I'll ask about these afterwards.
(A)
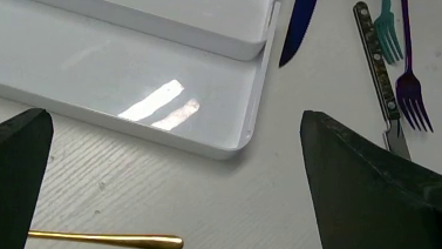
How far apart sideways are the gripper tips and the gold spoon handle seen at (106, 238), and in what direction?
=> 5.8cm left
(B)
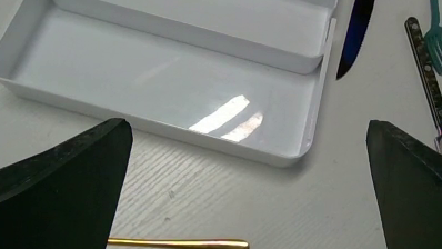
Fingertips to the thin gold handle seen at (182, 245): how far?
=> 23.6cm
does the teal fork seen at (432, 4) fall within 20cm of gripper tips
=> no
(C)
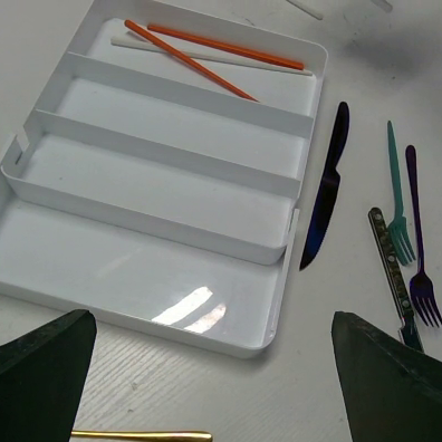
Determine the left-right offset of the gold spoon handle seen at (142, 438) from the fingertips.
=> 6.2cm left
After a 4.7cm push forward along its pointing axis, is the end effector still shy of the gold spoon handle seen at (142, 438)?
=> no
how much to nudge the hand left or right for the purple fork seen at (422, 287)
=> 19.3cm right
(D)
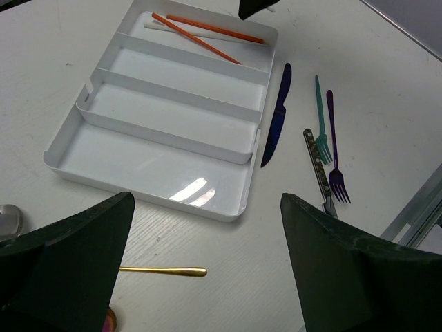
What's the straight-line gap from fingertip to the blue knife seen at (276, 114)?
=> 34.0cm
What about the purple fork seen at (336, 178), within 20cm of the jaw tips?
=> no
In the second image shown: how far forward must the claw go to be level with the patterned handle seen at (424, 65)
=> 20.1cm
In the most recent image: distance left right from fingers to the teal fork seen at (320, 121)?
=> 18.0cm right
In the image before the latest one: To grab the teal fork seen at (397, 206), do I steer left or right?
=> right
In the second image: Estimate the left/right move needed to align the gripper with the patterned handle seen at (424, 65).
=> 16.3cm right
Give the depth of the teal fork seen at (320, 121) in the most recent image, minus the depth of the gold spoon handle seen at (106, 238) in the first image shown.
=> 11.3cm
